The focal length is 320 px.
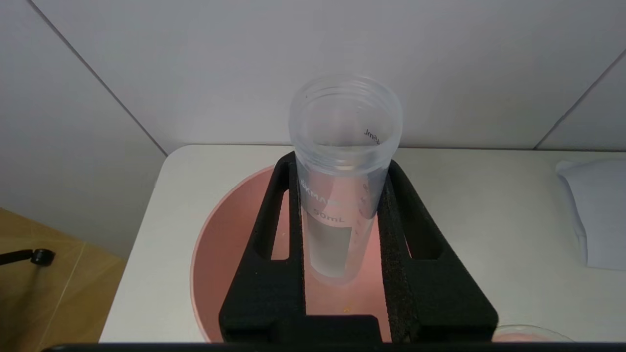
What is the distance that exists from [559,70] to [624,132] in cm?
12.1

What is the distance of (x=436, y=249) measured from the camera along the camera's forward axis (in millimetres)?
83

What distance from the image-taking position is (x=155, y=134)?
0.336 metres

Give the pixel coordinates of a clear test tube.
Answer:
(344,127)

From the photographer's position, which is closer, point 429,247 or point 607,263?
point 429,247

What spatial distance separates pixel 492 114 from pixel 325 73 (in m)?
0.154

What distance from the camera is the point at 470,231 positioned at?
0.278m

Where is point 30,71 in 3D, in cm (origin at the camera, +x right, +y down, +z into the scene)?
(-23.4, -8.6, 26.2)

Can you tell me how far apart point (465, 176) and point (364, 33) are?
17.5cm

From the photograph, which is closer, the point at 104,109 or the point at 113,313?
the point at 113,313

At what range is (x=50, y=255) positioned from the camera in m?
1.138

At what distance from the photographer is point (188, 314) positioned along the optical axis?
0.266 metres

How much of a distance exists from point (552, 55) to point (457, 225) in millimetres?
149

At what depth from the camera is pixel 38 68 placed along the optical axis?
10.18 inches

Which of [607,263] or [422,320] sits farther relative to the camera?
[607,263]

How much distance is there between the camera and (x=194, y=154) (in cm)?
34.7

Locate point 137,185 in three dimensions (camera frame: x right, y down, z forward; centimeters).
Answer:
(-24.9, 1.6, 45.3)

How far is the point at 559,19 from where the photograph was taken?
0.198m
